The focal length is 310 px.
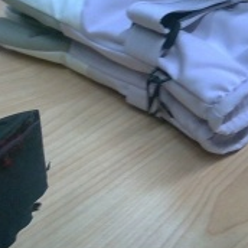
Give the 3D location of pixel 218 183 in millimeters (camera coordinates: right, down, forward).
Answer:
(51, 32, 163)

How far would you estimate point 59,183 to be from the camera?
0.167 metres

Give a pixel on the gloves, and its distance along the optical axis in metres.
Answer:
(176, 42), 0.162 metres

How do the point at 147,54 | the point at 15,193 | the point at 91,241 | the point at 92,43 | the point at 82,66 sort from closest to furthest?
1. the point at 15,193
2. the point at 91,241
3. the point at 147,54
4. the point at 92,43
5. the point at 82,66

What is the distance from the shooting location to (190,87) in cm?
15.0

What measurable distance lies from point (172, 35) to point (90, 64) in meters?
0.085

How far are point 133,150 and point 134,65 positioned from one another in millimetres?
52

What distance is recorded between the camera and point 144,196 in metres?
0.159

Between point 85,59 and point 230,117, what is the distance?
0.394ft

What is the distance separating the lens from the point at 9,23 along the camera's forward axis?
268mm

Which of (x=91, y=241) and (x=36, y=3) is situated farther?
(x=36, y=3)

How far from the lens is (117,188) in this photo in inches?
6.44

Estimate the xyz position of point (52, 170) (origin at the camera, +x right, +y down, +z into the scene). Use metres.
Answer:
(-0.037, 0.025, 0.174)

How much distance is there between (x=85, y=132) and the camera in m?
0.199

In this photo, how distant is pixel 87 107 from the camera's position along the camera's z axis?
21.9 cm

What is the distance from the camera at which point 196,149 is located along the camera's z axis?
185 mm

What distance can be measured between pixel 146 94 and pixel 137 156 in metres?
0.041

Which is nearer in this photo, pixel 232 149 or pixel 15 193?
pixel 15 193
